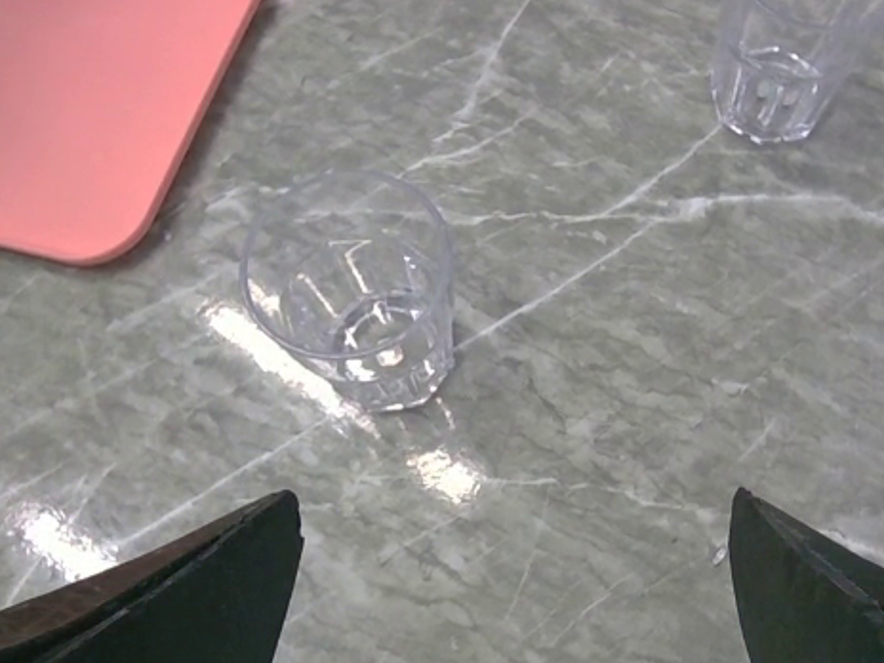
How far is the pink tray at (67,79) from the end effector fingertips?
44.4 centimeters

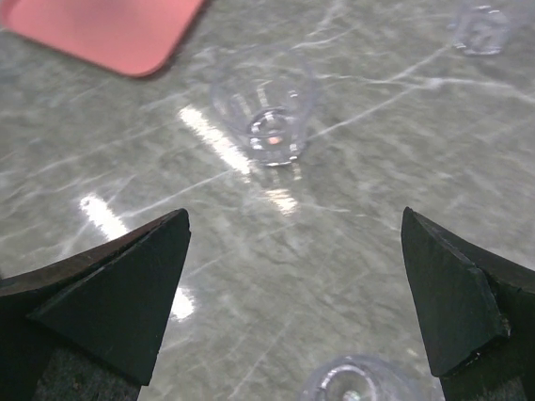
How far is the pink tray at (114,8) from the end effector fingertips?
41.7 centimeters

